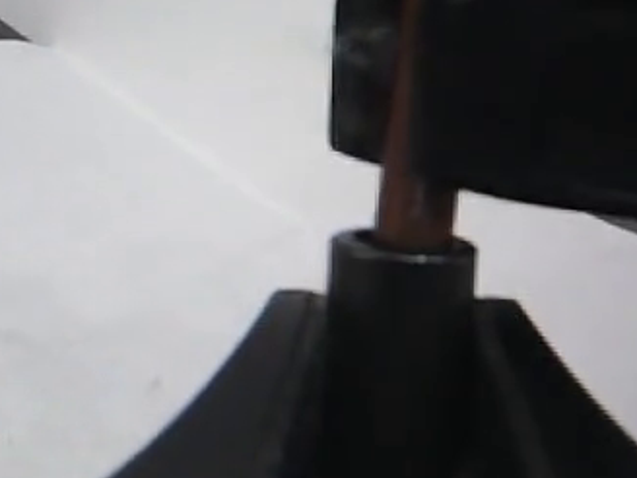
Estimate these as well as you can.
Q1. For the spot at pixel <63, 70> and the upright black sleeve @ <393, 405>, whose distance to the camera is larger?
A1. The spot at pixel <63, 70>.

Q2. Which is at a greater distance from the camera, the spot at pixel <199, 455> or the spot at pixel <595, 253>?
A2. The spot at pixel <595, 253>.

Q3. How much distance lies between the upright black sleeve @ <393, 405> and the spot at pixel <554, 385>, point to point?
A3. 0.8 in.

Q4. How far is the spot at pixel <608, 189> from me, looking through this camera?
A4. 4.3 in.

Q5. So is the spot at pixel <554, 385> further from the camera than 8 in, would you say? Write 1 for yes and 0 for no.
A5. 0

